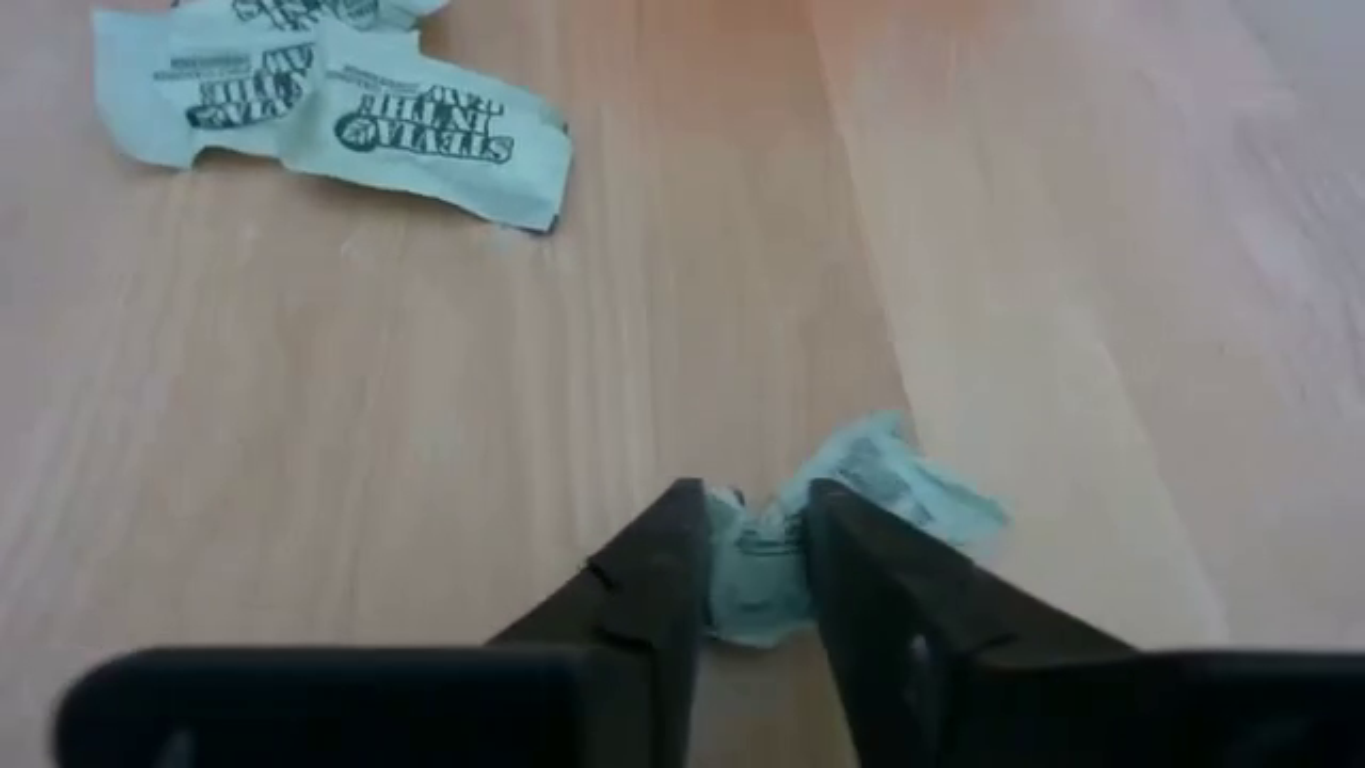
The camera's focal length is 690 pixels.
[request] which way does the pale green sachet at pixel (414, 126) need to move to get to the paper at pixel (864, 457)? left or right?
[reply] right
[request] To reach the pale green sachet in this image, which way should the paper at pixel (864, 457) go vertically?
[reply] up
